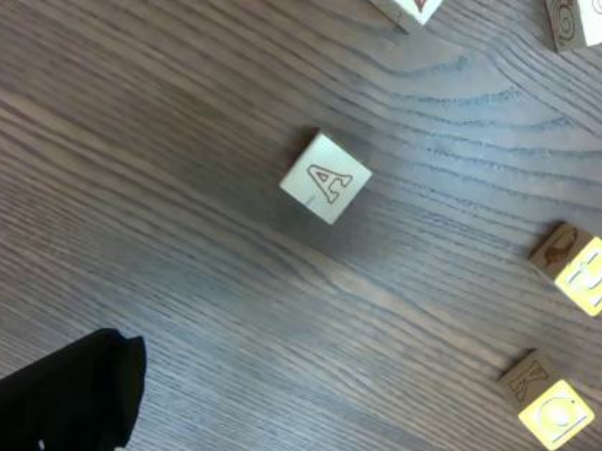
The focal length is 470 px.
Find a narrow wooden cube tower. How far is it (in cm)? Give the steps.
Pixel: (550, 408)
Opposite edges: (521, 421), (566, 382)
Span in pixels = √((566 − 521)² + (421 − 382)²) = 60 px
Real span ≈ 3.0 cm
Distance = focal length × real span / span in pixels = 470 × 3.0 / 60 = 23.5 cm
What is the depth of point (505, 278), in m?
0.253
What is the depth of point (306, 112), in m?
0.231
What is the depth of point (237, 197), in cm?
23.6
